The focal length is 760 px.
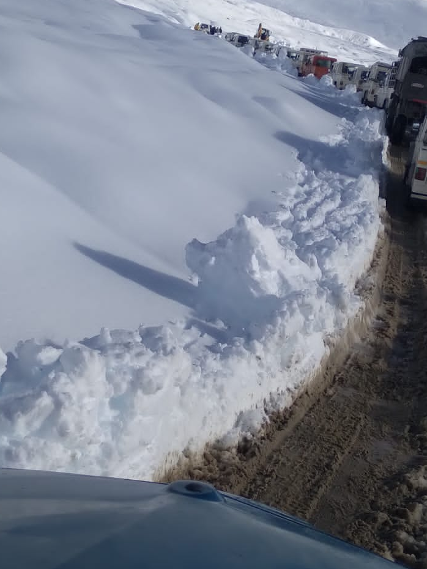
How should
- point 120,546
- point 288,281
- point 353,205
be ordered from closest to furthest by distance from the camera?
1. point 120,546
2. point 288,281
3. point 353,205

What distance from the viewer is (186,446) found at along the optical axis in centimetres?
444

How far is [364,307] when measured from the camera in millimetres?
7028

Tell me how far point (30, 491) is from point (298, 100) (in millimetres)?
15016

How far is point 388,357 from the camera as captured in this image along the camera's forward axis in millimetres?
6262

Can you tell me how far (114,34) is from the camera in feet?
63.0

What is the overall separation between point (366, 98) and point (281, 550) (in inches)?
915

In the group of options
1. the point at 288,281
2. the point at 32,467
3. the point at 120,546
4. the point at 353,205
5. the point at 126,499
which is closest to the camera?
the point at 120,546

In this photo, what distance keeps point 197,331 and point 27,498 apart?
305cm

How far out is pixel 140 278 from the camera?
5857mm

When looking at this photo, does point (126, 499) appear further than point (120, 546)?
Yes

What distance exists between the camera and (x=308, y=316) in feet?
18.9

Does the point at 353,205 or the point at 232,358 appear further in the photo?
the point at 353,205

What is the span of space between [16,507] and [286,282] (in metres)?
4.13

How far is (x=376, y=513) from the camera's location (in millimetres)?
4150

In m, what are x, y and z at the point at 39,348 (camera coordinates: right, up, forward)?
(-0.92, -0.34, 4.13)

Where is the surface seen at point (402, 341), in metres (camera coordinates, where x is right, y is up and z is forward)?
(1.64, -0.50, 6.58)

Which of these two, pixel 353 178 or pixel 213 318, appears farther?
pixel 353 178

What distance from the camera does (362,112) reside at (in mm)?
18752

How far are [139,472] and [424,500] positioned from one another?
5.17ft

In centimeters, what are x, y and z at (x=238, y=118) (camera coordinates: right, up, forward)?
(42, 278, 1253)

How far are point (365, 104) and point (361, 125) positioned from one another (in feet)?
23.8

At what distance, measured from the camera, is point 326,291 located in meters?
6.51
